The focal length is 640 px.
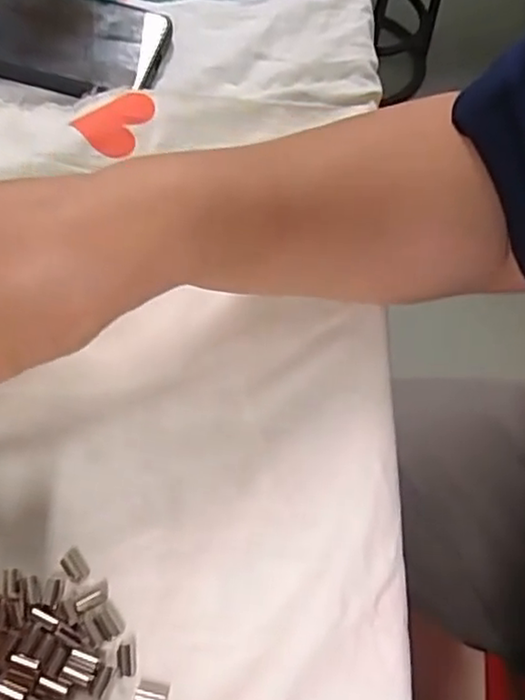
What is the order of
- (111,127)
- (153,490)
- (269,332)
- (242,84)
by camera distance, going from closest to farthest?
1. (153,490)
2. (269,332)
3. (111,127)
4. (242,84)

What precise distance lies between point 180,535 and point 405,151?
18.1 centimetres

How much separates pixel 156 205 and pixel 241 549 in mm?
131

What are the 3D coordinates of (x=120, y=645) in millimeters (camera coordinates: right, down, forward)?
(-51, 106, 224)

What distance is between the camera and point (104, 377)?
27.8cm

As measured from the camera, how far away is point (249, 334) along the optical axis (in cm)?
29.4

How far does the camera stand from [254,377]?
287mm

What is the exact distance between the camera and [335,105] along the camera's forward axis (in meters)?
0.379

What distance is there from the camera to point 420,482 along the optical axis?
0.433 m

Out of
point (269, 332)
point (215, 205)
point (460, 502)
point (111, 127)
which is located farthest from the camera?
point (460, 502)

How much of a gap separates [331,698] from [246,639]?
0.035m

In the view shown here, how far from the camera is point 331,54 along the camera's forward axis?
40.1 centimetres

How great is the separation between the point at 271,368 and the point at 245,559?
0.086 m

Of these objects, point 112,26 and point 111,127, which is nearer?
point 111,127

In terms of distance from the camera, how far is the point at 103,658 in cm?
22.1

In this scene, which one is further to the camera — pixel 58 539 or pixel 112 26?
pixel 112 26

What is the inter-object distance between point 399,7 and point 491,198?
1.572 meters

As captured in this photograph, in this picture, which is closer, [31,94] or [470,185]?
[470,185]

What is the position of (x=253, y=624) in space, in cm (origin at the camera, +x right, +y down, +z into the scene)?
(-0.3, 10.0, 23.1)

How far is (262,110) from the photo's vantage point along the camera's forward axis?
367 mm

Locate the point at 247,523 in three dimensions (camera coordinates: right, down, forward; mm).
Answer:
(-6, 69, 250)

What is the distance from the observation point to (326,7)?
428 mm

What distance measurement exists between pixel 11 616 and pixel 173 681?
0.063 metres
